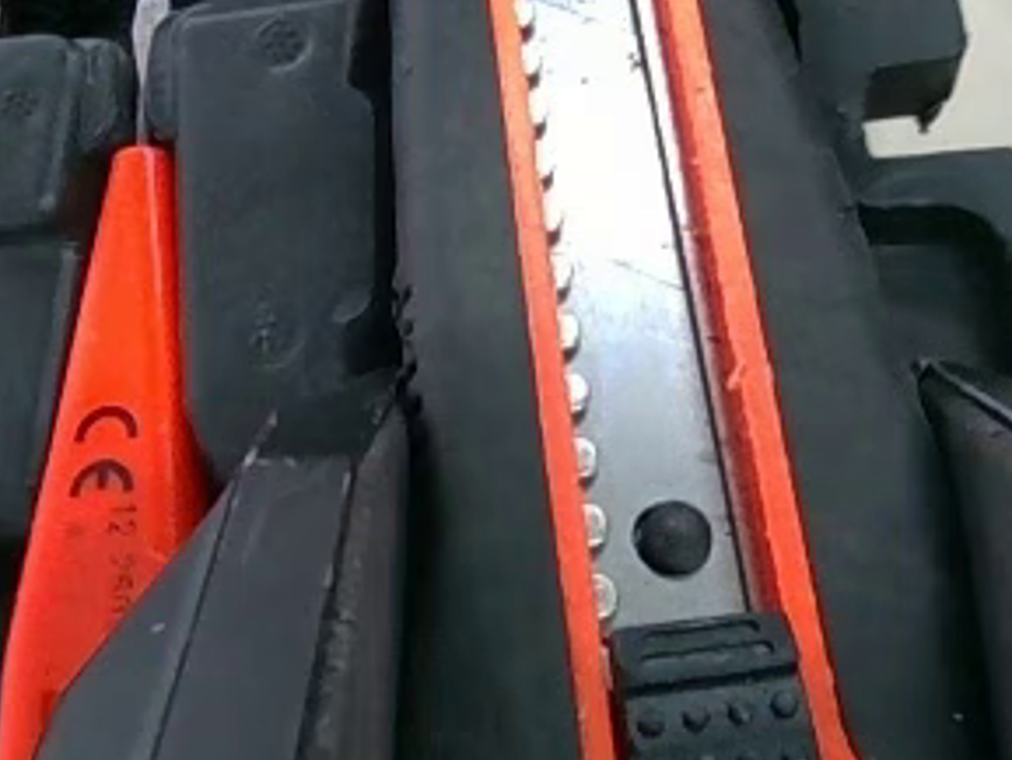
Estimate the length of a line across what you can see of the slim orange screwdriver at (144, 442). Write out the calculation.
Physical span ≈ 1.2 cm
Edge pixels: (56, 423), (196, 453)
Span in pixels = √((196 − 56)² + (453 − 423)²) = 143 px
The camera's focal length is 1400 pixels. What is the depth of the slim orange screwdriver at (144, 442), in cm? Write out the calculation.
Depth = focal length × physical span / span in pixels = 1400 × 1.2 / 143 = 11.7 cm
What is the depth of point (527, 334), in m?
0.091
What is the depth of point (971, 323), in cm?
11.4
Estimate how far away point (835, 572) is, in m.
0.084
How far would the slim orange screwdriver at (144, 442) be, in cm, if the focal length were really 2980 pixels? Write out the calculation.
Depth = focal length × physical span / span in pixels = 2980 × 1.2 / 143 = 25.0 cm
